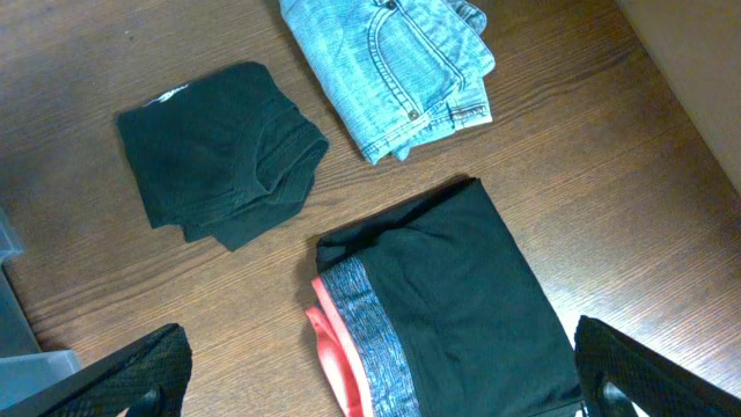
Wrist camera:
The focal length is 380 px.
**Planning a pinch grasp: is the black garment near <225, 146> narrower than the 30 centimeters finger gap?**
yes

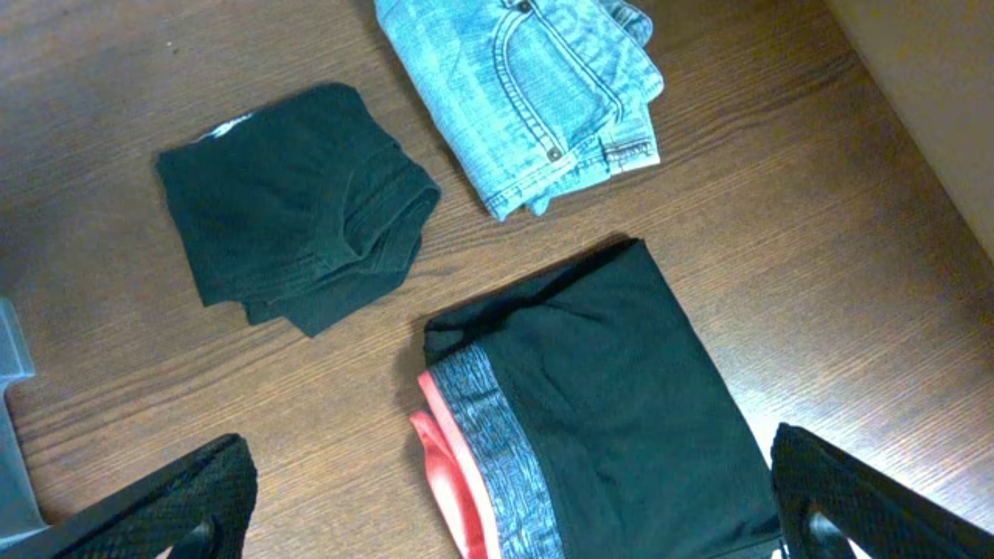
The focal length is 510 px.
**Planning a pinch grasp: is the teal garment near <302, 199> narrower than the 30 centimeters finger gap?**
yes

